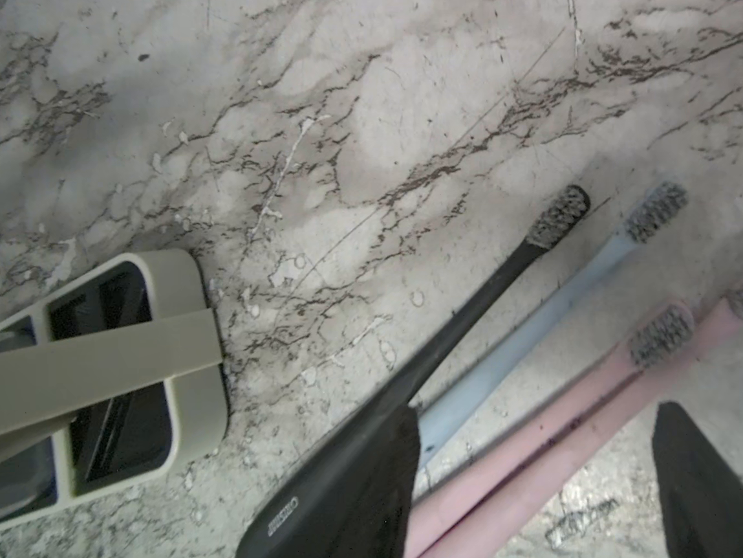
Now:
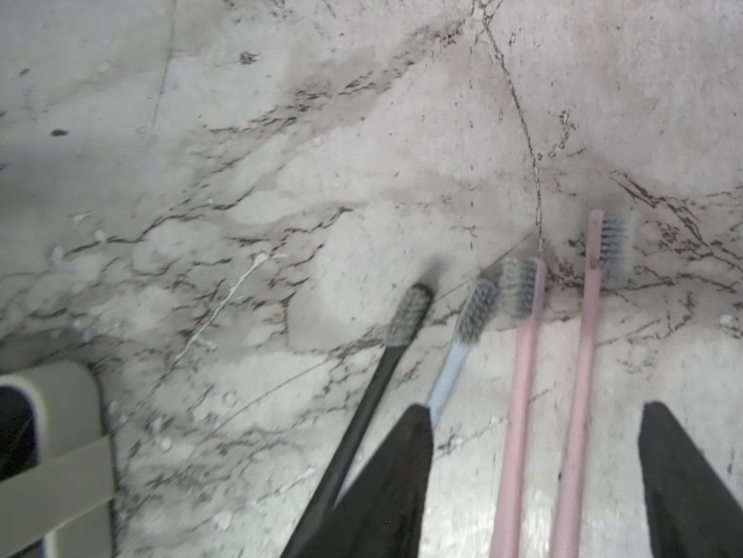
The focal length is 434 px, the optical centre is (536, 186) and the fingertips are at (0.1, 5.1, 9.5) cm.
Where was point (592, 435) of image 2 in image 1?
[670, 241]
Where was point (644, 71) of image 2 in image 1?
out of view
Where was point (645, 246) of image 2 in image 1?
[708, 4]
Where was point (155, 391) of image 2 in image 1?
[241, 265]
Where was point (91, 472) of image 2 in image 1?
[199, 336]
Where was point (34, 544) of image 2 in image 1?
[156, 385]
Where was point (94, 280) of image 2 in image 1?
[184, 176]
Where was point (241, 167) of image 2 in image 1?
[280, 43]
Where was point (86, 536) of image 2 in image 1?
[202, 391]
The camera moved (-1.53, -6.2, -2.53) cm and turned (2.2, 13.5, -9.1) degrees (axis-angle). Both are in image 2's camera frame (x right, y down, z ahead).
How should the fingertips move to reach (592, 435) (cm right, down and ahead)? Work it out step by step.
Same point in image 1: (670, 241)
Lens distortion: small, but non-square pixels can throw off triangulation
Depth ≈ 16.1 cm
Right of the camera ≈ 2.1 cm
Down from the camera ≈ 8.6 cm
Offset = (right, down, depth) - fingertips = (2.1, 8.6, 16.1) - (0.1, 5.1, 9.5) = (2.0, 3.5, 6.6) cm
Is that point where the fingertips would close? no
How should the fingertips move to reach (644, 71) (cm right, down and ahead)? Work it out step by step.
Same point in image 1: out of view, so can't triangulate
Depth ≈ 18.0 cm
Right of the camera ≈ 4.5 cm
Down from the camera ≈ -4.5 cm
Offset = (right, down, depth) - fingertips = (4.5, -4.5, 18.0) - (0.1, 5.1, 9.5) = (4.4, -9.6, 8.5) cm
Is that point where the fingertips would close? no
